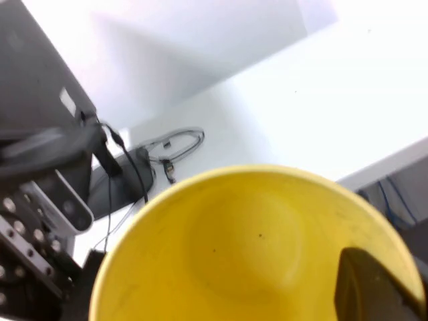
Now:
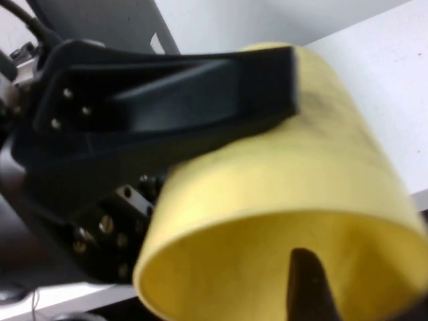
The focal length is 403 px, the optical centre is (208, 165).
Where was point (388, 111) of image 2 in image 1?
[272, 136]
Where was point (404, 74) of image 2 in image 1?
[283, 104]
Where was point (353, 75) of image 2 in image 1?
[244, 108]
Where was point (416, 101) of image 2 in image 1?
[293, 126]
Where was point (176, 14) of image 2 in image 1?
[84, 65]
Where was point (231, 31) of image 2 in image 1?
[137, 77]
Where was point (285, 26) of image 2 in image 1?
[184, 70]
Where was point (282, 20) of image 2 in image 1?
[181, 65]
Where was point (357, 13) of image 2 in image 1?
[244, 55]
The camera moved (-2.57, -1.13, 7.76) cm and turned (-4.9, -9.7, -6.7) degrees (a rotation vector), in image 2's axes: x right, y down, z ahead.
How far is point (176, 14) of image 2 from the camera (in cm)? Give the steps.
Same point in image 1: (84, 65)
Lens distortion: small
Corrected for the turn = (84, 65) rotated by (4.9, 9.7, 6.7) degrees = (168, 22)
Disparity in x = 168 - 176 = -8 px, too small to triangulate
Depth ≈ 86.0 cm
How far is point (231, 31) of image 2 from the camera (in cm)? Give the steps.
Same point in image 1: (137, 77)
Lens distortion: small
Corrected for the turn = (137, 77) rotated by (4.9, 9.7, 6.7) degrees = (218, 38)
Disparity in x = 218 - 231 = -13 px
Pixels from centre = 218 - 208 = 10 px
Depth = (focal length · move right - pixels from centre · move ahead) / disparity = (403 · (-2.57) - 10 · 7.76) / (-13) = (-1035.71 - 77.6) / (-13) = -1113.31 / (-13) = 85.6 cm
